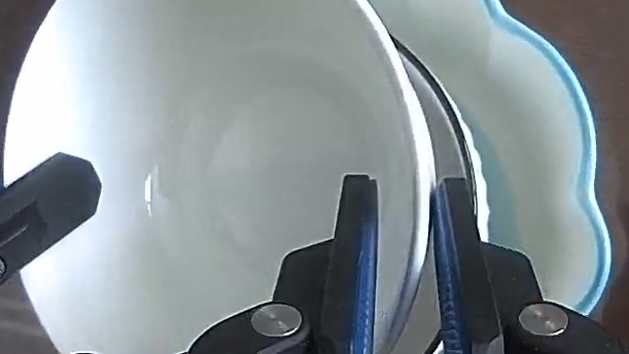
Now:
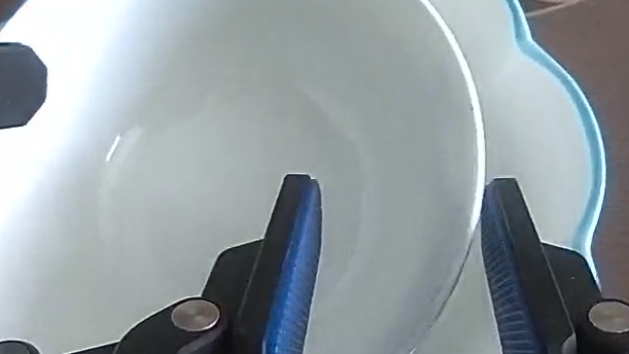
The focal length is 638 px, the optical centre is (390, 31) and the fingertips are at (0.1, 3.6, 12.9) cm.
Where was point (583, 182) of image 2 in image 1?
[574, 140]
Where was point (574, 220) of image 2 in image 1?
[574, 175]
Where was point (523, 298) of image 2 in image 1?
[456, 308]
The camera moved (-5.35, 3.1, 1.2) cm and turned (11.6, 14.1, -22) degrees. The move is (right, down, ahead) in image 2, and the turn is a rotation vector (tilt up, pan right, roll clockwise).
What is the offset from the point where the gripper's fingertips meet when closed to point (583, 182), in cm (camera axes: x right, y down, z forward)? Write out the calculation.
In image 1: (574, 140)
Lens distortion: noticeable, but triangulation still works here
Corrected for the turn = (574, 140) rotated by (-11.6, -14.1, 22) degrees = (341, 306)
Disparity in x = 341 − 583 = -242 px
Pixels from centre = 341 − 390 = -49 px
Depth = (focal length × move right − pixels from centre × move ahead) ÷ disparity = (638 × (-5.35) − (-49) × 1.2) ÷ (-242) = (-3413.3 − (-58.8)) ÷ (-242) = -3354.5 ÷ (-242) = 13.9 cm
Right of the camera ≈ 4.4 cm
Down from the camera ≈ 3.4 cm
From the fingertips = (right, down, depth) − fingertips = (4.4, 3.4, 13.9) − (0.1, 3.6, 12.9) = (4.3, -0.2, 1.0) cm
If I closed now, would that point be between the fingertips? maybe
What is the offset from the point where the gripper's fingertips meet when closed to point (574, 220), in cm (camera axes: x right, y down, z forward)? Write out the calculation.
In image 1: (574, 175)
Lens distortion: noticeable, but triangulation still works here
Corrected for the turn = (574, 175) rotated by (-11.6, -14.1, 22) degrees = (328, 343)
Disparity in x = 328 − 574 = -246 px
Pixels from centre = 328 − 390 = -62 px
Depth = (focal length × move right − pixels from centre × move ahead) ÷ disparity = (638 × (-5.35) − (-62) × 1.2) ÷ (-246) = (-3413.3 − (-74.4)) ÷ (-246) = -3338.9 ÷ (-246) = 13.6 cm
Right of the camera ≈ 4.2 cm
Down from the camera ≈ 4.3 cm
From the fingertips = (right, down, depth) − fingertips = (4.2, 4.3, 13.6) − (0.1, 3.6, 12.9) = (4.1, 0.7, 0.7) cm
If I closed now, would that point be between the fingertips? maybe
